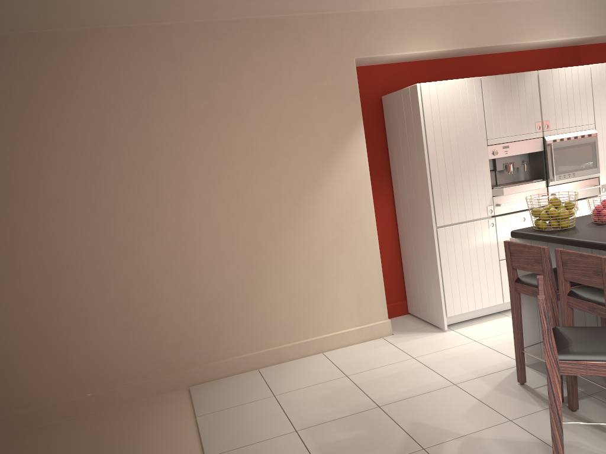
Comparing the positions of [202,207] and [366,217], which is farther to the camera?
[366,217]

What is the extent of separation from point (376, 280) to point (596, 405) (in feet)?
6.94

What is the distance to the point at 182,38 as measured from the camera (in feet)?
14.0

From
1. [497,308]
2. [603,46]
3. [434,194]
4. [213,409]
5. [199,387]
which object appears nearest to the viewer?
[213,409]

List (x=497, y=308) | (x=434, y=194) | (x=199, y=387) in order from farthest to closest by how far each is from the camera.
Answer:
(x=497, y=308)
(x=434, y=194)
(x=199, y=387)

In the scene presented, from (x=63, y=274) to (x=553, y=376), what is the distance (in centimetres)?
352

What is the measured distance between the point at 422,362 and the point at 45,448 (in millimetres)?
2910

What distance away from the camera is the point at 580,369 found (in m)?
2.26

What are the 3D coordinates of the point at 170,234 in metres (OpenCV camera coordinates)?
(-1.10, 0.09, 4.36)

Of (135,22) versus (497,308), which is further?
(497,308)

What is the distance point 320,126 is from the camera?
4668 millimetres

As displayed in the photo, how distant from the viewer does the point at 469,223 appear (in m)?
4.84

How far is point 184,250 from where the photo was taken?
440cm

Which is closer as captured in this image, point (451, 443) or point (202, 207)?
point (451, 443)

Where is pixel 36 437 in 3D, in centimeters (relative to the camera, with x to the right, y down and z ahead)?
(-201, 162, 396)

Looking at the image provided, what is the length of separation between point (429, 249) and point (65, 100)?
3.34 m

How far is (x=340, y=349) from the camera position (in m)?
4.82

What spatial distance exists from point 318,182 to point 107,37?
208 cm

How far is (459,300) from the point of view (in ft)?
16.0

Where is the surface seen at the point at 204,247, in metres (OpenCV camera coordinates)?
(-0.84, 0.20, 4.45)

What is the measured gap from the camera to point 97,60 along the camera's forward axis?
4099 millimetres

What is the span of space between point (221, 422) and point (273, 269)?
1.39 m

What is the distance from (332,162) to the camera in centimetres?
473
